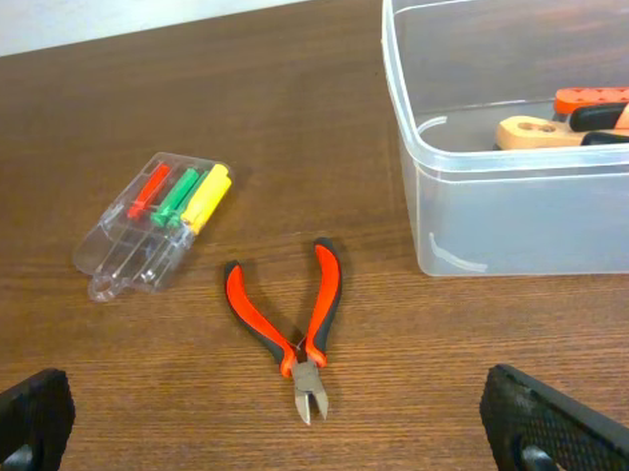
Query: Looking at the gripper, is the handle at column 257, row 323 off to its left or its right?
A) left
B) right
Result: A
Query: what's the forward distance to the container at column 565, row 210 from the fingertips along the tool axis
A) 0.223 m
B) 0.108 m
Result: B
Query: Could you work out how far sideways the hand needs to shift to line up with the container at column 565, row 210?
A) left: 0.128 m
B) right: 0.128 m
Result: B
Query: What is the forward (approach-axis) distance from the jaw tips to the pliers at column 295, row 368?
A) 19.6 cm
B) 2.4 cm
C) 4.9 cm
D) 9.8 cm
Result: D
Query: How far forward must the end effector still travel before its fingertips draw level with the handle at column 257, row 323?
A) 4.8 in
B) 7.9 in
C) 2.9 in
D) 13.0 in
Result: A
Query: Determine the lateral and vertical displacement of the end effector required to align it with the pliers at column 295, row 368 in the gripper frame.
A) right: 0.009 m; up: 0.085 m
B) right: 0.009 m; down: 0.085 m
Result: B
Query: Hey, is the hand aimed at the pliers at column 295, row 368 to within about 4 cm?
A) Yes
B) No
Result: B
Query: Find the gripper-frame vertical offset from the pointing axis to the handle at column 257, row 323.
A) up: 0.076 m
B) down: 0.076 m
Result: B
